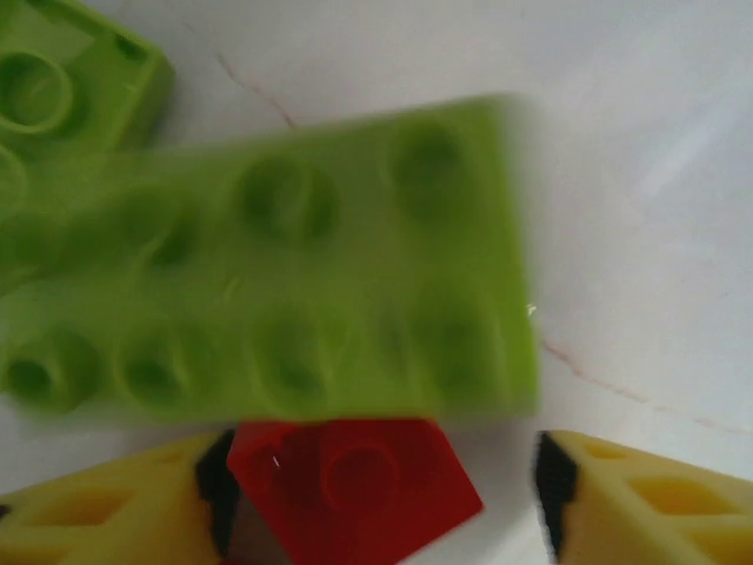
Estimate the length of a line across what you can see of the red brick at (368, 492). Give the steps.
Actual size ≈ 3.9 cm
Edges: (244, 492), (477, 492)
Size in the image = 477 - 244 = 233 px
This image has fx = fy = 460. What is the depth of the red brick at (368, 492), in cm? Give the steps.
Depth = focal length × actual size / size in the image = 460 × 3.9 / 233 = 7.7 cm
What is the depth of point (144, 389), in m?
0.077
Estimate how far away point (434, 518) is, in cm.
7.9
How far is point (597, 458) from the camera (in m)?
0.077
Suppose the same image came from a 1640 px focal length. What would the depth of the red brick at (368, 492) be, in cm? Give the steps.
Depth = focal length × actual size / size in the image = 1640 × 3.9 / 233 = 27.5 cm
